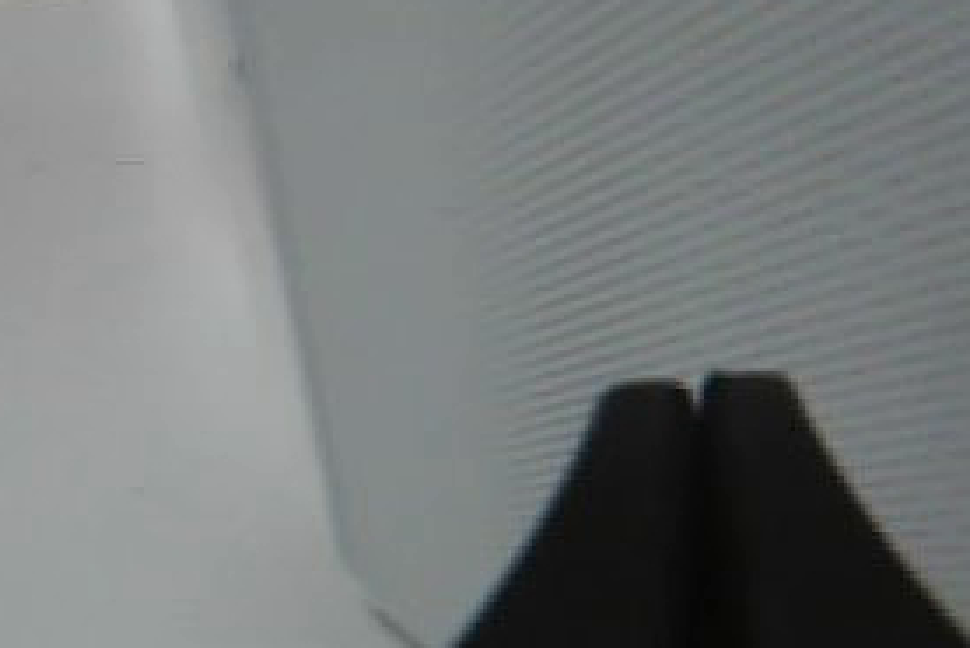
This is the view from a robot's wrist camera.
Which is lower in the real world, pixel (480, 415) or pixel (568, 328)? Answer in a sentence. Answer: The one that's lower is pixel (480, 415).
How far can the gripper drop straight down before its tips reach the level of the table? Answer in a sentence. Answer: To bring its tips level with the table, the hand must descend 17.4 cm.
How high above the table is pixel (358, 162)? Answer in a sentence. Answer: Relative to the table, the height of pixel (358, 162) is 12.2 cm.
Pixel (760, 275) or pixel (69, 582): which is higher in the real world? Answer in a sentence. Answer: Of pixel (760, 275) and pixel (69, 582), pixel (760, 275) is higher.
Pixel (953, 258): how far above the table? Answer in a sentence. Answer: Pixel (953, 258) is 16.2 cm above the table.
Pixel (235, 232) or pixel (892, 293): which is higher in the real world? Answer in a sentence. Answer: Of pixel (235, 232) and pixel (892, 293), pixel (892, 293) is higher.
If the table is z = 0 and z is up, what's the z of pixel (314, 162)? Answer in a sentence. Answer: Pixel (314, 162) is 11.7 cm above the table.
